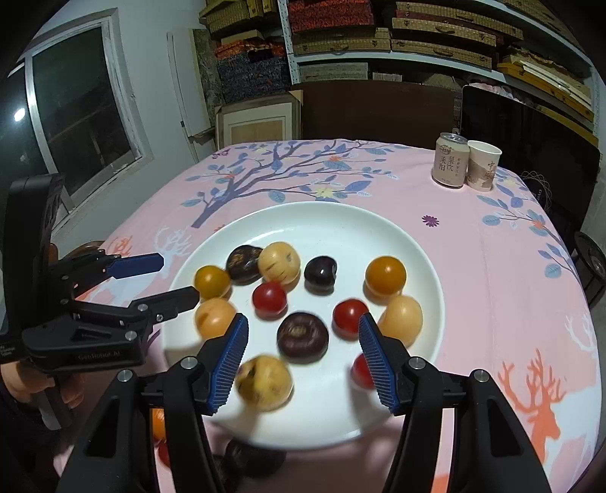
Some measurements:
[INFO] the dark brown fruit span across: 1.6 inches
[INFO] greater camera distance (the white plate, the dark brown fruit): The white plate
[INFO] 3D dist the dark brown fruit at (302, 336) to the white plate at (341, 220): 6.0 inches
